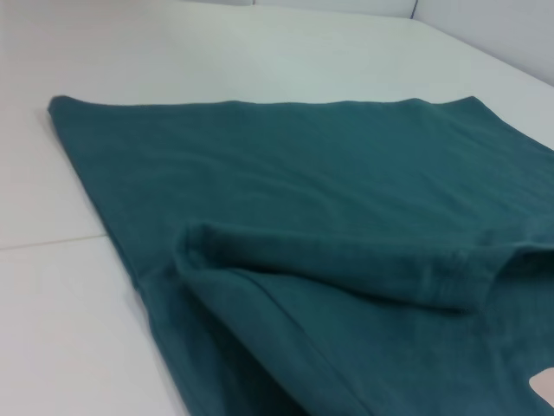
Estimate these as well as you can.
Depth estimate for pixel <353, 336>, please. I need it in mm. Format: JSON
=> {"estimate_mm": 294}
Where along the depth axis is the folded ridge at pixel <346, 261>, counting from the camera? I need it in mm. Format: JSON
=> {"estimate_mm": 306}
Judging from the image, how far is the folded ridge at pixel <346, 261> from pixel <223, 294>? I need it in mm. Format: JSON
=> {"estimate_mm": 74}
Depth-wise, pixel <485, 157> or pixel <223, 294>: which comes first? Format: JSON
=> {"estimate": "pixel <223, 294>"}
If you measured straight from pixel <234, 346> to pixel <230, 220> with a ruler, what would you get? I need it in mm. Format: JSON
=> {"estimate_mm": 115}
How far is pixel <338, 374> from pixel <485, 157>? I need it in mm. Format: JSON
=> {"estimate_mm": 370}
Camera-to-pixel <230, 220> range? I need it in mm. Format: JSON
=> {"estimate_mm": 366}
